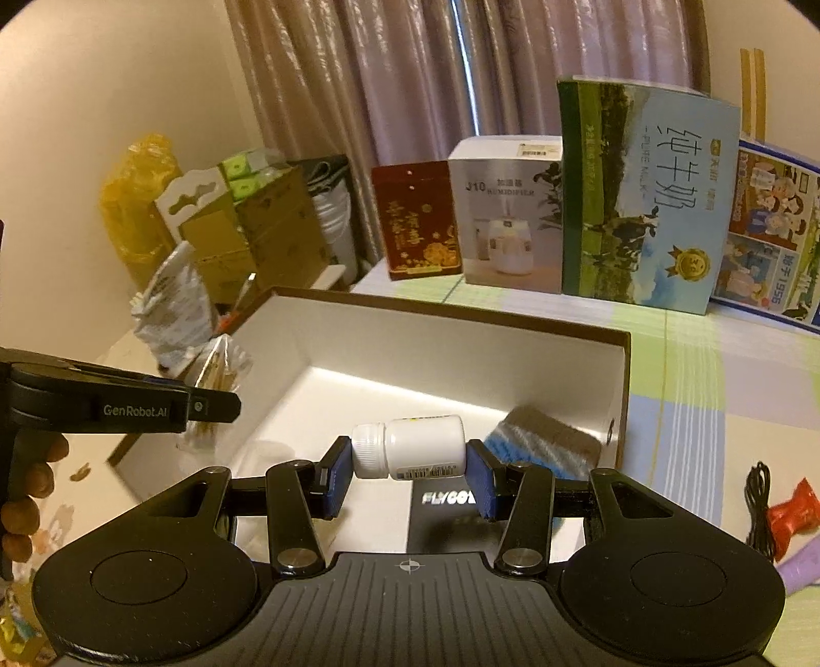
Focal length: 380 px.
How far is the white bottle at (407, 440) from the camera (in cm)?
14.1
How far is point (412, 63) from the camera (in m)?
1.065
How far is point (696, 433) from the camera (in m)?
0.282
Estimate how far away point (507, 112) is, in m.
1.047
